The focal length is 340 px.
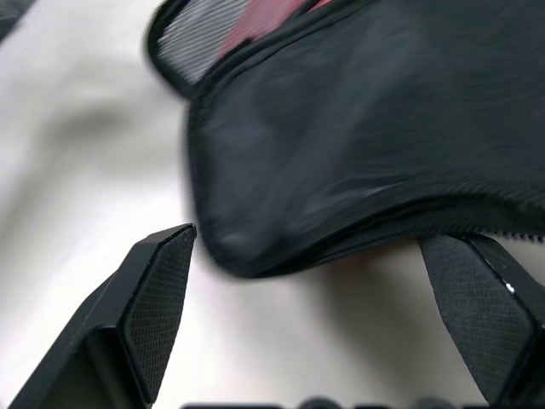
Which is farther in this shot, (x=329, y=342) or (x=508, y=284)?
(x=329, y=342)

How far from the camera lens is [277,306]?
0.12 m

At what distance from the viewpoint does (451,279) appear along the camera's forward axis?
0.08 m

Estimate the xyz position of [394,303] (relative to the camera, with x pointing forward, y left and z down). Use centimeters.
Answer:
(10.9, -4.2, 3.3)

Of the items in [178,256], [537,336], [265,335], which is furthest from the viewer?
[265,335]

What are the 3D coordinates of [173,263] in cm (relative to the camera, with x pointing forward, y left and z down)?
(8.5, 2.4, 1.5)

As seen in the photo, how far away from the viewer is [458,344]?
0.08 m

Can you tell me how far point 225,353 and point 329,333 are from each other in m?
0.04

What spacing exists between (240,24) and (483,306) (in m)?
0.21

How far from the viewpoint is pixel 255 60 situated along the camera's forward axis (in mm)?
171

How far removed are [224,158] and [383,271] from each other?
0.274ft

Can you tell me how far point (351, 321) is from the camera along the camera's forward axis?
0.376ft

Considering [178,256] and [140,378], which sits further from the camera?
[178,256]

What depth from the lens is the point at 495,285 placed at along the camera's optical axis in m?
0.07

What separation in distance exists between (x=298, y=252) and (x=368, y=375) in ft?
0.15

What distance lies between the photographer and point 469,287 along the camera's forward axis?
0.08 m

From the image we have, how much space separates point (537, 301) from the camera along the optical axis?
0.06 metres

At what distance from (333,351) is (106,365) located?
0.08 m

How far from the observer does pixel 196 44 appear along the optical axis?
226 millimetres

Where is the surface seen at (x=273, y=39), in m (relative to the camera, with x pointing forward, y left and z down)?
(0.170, -0.003, -0.085)

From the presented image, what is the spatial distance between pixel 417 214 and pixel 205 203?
86 millimetres

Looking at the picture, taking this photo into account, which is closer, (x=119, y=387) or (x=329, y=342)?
(x=119, y=387)

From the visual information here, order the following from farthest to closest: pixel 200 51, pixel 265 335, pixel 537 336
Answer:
pixel 200 51
pixel 265 335
pixel 537 336
